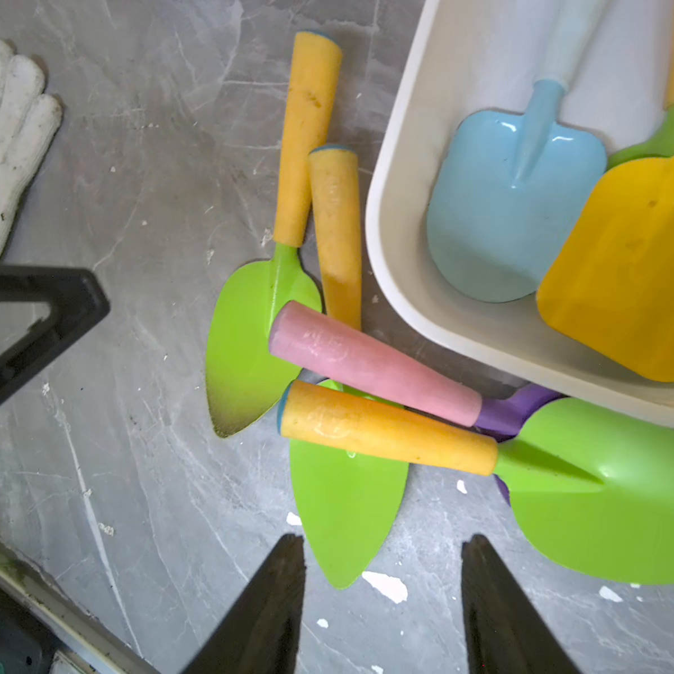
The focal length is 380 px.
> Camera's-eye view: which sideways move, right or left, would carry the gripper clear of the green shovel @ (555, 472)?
Left
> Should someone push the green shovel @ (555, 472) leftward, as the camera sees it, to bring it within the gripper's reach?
Yes
